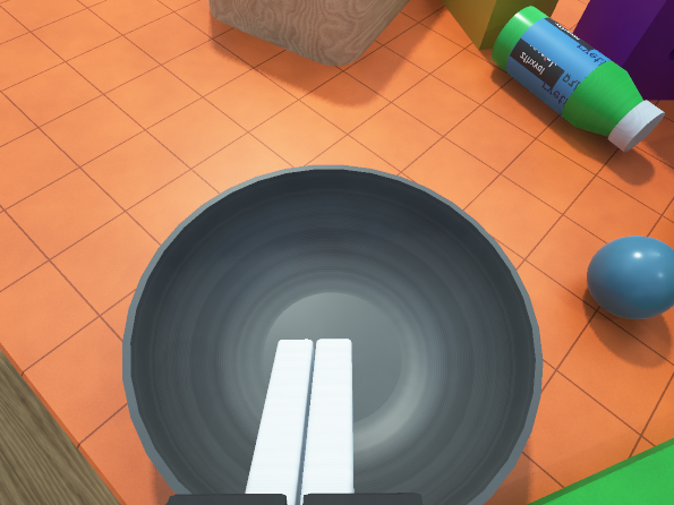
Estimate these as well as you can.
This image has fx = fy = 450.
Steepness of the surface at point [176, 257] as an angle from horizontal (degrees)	71
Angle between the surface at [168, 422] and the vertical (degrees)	29
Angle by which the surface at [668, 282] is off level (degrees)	36
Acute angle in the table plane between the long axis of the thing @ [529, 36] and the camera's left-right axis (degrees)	55
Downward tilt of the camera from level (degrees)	57
